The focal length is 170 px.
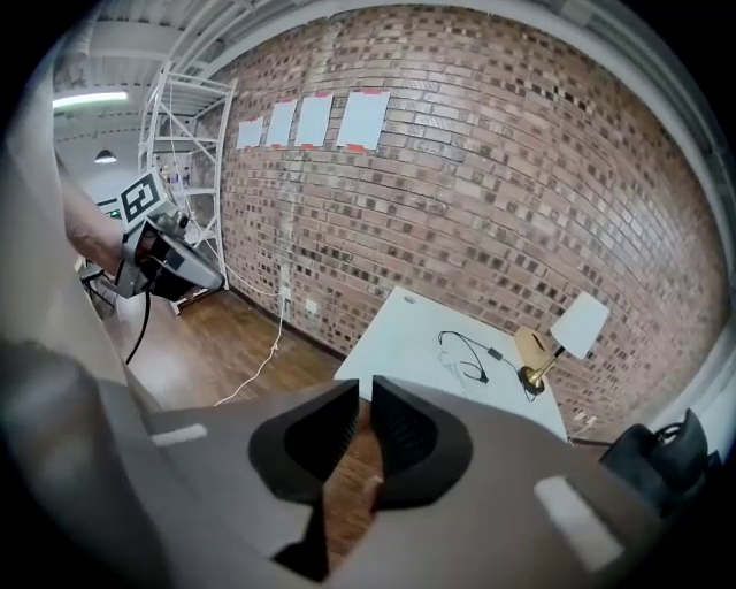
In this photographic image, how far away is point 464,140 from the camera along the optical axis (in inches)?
20.35

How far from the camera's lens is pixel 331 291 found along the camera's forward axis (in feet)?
3.506

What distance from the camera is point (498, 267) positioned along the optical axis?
2.166 feet

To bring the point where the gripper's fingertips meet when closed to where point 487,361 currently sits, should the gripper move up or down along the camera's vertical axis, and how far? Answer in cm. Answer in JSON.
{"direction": "down", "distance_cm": 20.4}

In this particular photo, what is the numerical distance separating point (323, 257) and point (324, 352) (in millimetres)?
766

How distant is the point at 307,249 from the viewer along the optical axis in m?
1.012

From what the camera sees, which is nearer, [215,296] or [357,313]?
[357,313]

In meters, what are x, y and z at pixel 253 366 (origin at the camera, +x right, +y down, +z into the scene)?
(-0.800, 0.533, 1.055)

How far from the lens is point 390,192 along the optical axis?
72.1cm

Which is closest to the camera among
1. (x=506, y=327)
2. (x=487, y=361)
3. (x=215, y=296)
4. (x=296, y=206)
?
(x=487, y=361)

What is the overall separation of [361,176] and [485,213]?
57.8 centimetres

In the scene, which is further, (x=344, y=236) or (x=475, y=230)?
(x=344, y=236)

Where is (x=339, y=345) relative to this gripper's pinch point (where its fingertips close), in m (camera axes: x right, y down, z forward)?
(-0.186, 0.345, 1.129)

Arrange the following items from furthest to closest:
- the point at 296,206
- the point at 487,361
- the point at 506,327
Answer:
the point at 296,206
the point at 506,327
the point at 487,361

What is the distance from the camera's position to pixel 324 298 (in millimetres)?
1110

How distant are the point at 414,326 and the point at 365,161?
0.761m

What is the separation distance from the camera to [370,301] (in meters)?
0.988

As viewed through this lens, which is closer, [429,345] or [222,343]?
[429,345]

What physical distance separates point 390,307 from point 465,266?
1.292 feet

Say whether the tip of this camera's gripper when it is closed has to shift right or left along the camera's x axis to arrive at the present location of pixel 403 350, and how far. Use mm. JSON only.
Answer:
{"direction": "right", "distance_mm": 120}

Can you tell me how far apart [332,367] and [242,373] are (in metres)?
0.654

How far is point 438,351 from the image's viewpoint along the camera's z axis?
1.600ft

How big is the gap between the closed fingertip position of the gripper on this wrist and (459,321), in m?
0.768

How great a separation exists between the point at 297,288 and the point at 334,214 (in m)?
0.585

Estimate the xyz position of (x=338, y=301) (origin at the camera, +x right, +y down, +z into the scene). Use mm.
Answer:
(-172, 65, 1078)

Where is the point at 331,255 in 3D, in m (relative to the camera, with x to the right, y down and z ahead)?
(-0.195, -0.203, 0.967)

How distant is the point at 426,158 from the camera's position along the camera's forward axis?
605 mm
